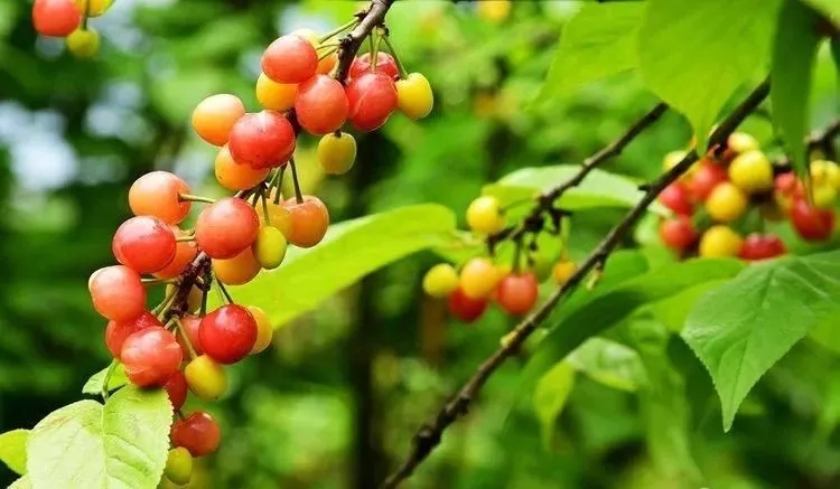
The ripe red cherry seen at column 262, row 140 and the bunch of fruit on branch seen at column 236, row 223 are 0.019 m apart.
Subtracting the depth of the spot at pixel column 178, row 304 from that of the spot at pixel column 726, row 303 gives 0.068 m.
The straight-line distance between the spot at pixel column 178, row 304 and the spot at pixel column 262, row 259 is 0.024 m.
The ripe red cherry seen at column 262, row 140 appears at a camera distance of 0.361 m.
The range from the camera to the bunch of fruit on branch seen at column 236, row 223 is 0.361 m.
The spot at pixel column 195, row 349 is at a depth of 0.384 m.
